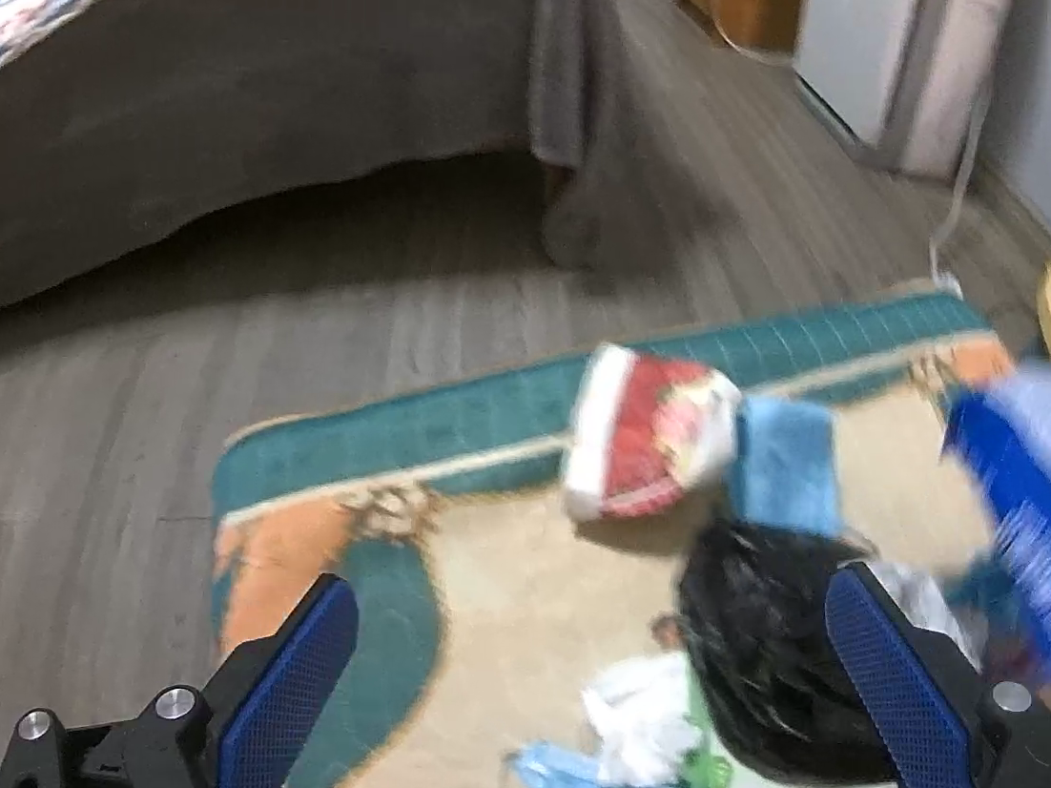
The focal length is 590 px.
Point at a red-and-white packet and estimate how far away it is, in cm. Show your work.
Pixel: (651, 442)
Edges: (570, 429), (732, 457)
Apparent size = sqrt((732 - 570)^2 + (457 - 429)^2) = 164 px
True size: about 7.7 cm
Depth = focal length * true size / apparent size = 590 * 7.7 / 164 = 27.7 cm
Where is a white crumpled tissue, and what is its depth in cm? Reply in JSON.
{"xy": [642, 714], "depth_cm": 22.3}
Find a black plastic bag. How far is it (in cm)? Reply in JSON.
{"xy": [771, 642], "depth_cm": 17.2}
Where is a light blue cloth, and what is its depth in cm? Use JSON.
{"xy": [785, 466], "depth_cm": 26.7}
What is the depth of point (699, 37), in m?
1.379
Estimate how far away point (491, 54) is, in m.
0.548
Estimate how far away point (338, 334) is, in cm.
66.7
